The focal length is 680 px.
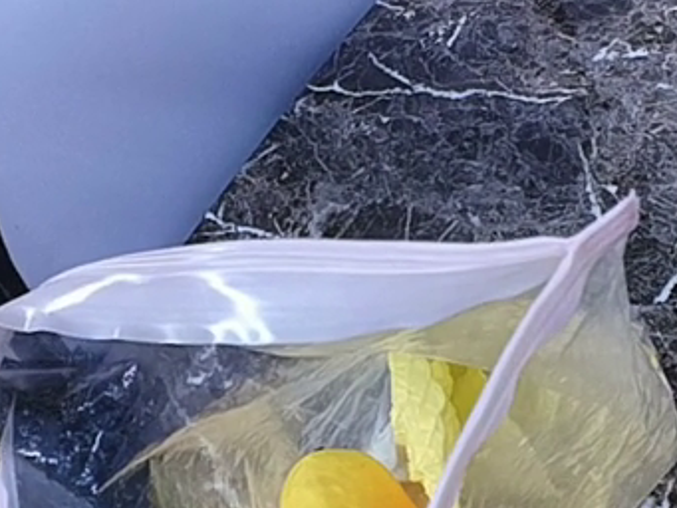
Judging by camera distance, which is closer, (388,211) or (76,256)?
(388,211)

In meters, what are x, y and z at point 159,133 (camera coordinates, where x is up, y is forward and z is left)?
(0.115, 0.634, 0.172)

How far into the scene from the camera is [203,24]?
62.3cm

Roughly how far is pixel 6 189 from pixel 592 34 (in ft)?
1.69

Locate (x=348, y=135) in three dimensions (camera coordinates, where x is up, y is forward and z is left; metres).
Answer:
(0.104, 0.594, -0.008)

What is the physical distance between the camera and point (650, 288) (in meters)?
0.38

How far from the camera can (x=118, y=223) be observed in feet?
2.10

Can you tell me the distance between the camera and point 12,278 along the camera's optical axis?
0.479ft

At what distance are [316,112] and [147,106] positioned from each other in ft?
0.53

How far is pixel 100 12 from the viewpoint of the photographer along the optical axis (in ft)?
1.84

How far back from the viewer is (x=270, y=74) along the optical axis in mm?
684

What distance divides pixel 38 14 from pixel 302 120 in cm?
26.6

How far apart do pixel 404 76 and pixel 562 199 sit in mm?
217

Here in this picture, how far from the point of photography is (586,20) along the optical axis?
507mm

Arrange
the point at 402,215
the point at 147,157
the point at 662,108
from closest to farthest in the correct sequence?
the point at 662,108 < the point at 402,215 < the point at 147,157

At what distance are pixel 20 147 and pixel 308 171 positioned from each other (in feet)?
0.86

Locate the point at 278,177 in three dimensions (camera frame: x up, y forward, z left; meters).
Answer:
(0.069, 0.617, 0.054)

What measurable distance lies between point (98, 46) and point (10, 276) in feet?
1.60

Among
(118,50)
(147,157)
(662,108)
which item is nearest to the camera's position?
(662,108)

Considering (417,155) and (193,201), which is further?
(193,201)

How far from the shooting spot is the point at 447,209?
1.614 ft

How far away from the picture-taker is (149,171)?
642mm

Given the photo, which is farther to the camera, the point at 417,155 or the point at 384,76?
the point at 384,76
